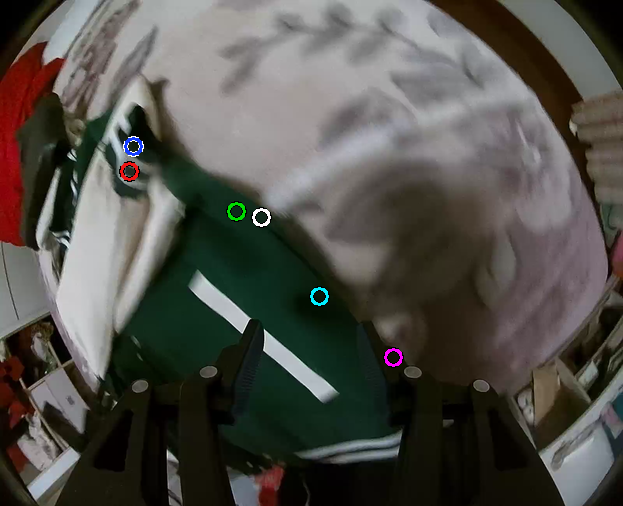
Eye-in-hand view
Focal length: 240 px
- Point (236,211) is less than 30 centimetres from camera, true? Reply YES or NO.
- YES
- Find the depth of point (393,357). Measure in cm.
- It's roughly 8.6 centimetres from the lens.
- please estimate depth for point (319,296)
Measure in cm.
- Around 18.4 centimetres.
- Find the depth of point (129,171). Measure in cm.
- Roughly 18.3 centimetres from the viewpoint.
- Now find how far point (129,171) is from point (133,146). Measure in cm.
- It's about 2.7 centimetres.
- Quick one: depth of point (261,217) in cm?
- It's about 19.4 centimetres away.
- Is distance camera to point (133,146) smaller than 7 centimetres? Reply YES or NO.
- NO
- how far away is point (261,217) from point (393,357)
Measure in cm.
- Somewhere around 15.1 centimetres.
